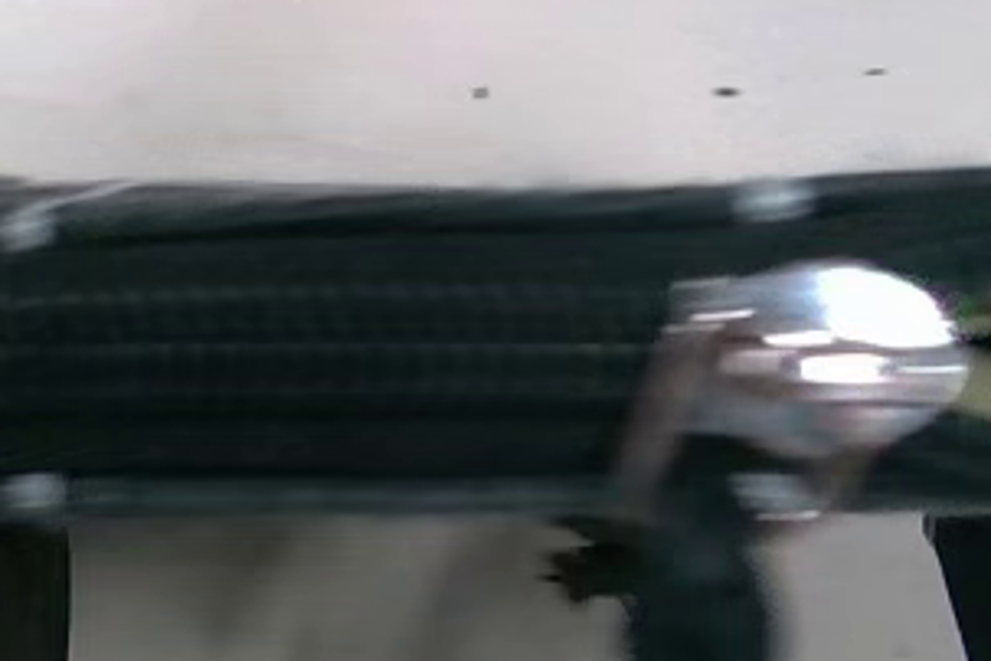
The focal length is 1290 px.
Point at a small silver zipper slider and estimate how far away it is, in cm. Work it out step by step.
Position in the image: (822, 361)
Edges: (642, 391), (959, 391)
Apparent size = 959 - 642 = 317 px
Physical size ≈ 1.7 cm
Depth = focal length × physical size / apparent size = 1290 × 1.7 / 317 = 6.9 cm
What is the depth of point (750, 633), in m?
0.075
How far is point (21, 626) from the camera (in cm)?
8.3
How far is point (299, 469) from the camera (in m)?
0.070
